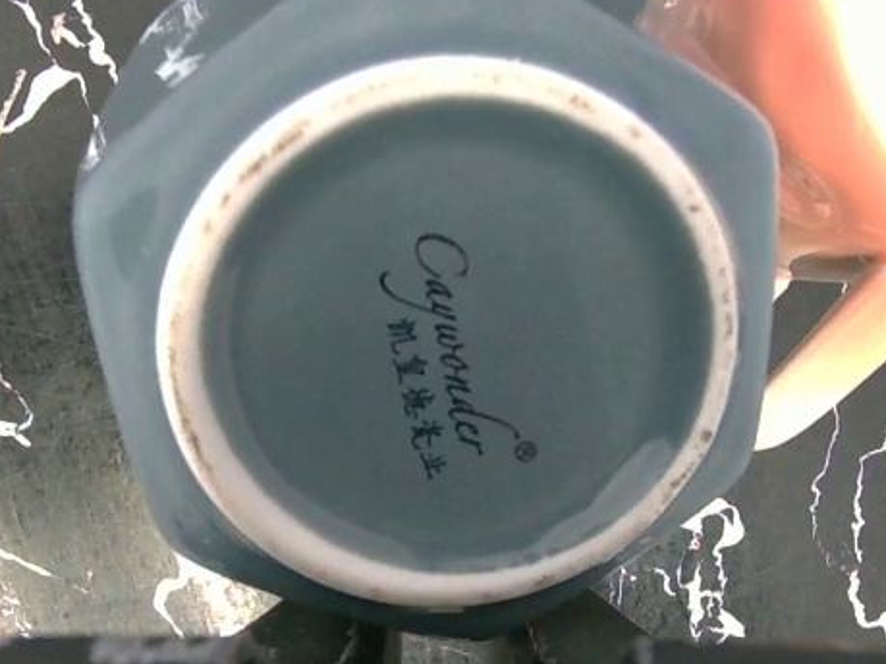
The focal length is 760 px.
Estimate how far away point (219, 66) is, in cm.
6.8
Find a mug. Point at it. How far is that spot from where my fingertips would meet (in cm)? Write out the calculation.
Where the fingertips would meet: pixel (446, 512), depth: about 14.9 cm
Mug: pixel (423, 236), depth: about 7.2 cm
Ahead = object depth - fingertip depth = 7.2 - 14.9 = -7.7 cm
Right of the fingertips: about -0.1 cm
Down from the fingertips: about -3.6 cm
Distance = sqrt(ahead^2 + right^2 + down^2) = sqrt((-7.7)^2 + (-0.1)^2 + (-3.6)^2) = 8.5 cm
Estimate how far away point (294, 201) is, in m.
0.070
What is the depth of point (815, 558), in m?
0.208
